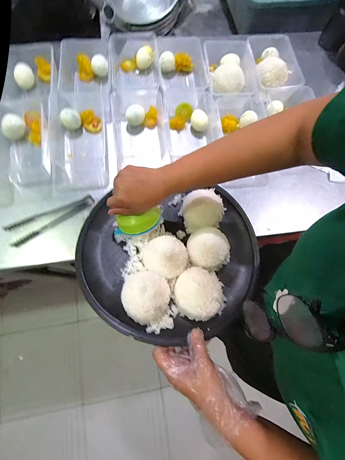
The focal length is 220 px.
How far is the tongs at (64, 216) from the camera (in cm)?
46.0
